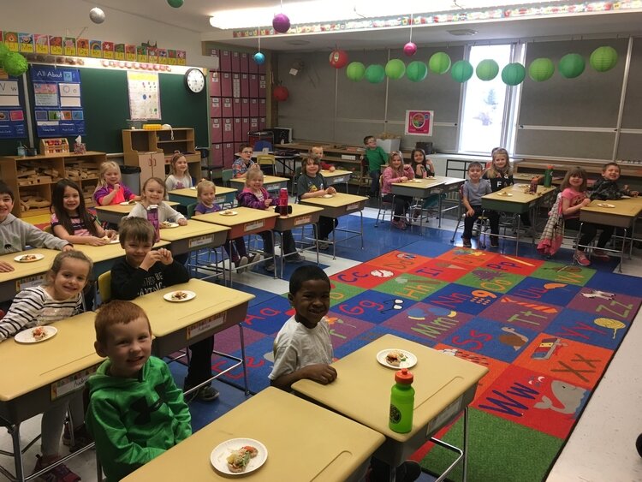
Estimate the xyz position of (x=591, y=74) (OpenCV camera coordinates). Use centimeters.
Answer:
(472, -289, 905)

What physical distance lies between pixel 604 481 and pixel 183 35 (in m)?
10.3

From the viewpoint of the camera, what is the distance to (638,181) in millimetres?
8438

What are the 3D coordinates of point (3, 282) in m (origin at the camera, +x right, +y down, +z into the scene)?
(-1.94, 0.26, 3.18)

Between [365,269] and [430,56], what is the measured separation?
6506 millimetres

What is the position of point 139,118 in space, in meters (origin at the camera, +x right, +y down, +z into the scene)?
(-3.41, -2.30, 9.78)

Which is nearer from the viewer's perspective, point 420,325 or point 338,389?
point 338,389

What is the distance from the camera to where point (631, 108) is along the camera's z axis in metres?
8.82

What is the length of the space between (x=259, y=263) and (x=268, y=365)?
2508 mm

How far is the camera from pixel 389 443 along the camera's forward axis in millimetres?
1709

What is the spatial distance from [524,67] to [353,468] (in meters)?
9.01

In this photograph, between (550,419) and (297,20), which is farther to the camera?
(297,20)

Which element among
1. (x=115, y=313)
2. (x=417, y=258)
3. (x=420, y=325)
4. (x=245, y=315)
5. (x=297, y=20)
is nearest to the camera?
(x=115, y=313)

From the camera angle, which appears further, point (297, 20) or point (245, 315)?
point (297, 20)

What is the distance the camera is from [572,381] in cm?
355

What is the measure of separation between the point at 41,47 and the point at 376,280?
638 centimetres

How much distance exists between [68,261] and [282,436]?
5.06ft

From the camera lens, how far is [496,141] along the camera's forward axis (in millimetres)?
10250

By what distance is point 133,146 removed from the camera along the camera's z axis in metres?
9.74

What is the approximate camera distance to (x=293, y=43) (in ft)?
35.8

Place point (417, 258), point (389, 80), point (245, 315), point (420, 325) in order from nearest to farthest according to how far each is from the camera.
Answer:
1. point (245, 315)
2. point (420, 325)
3. point (417, 258)
4. point (389, 80)

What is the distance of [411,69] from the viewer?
28.8 feet

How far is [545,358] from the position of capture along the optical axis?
3.88 meters
